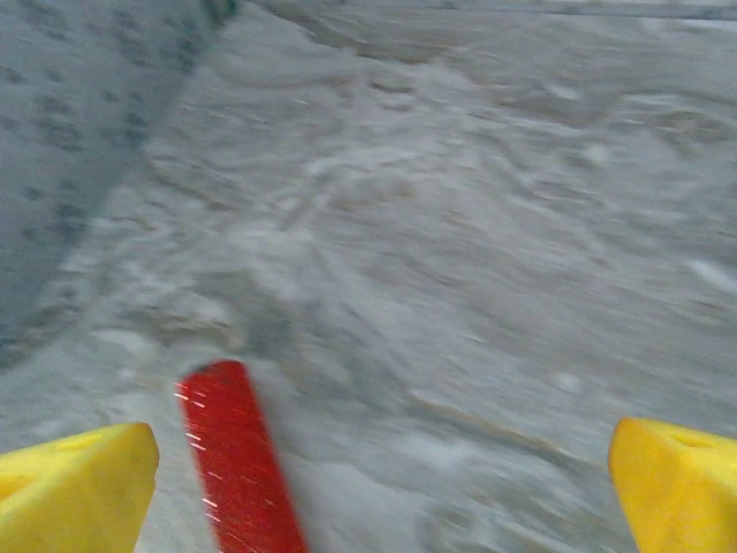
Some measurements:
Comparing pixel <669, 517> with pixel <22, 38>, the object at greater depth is pixel <22, 38>.
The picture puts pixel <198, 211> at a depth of 13.7 inches.
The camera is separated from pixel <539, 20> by 16.0 inches.
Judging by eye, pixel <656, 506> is 3.1 inches from the camera.
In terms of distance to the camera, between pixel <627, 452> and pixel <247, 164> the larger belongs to pixel <247, 164>.
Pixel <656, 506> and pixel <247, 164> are 13.8 inches apart.
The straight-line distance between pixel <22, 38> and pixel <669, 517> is 17.9 inches.
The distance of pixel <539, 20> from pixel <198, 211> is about 13.5 inches.
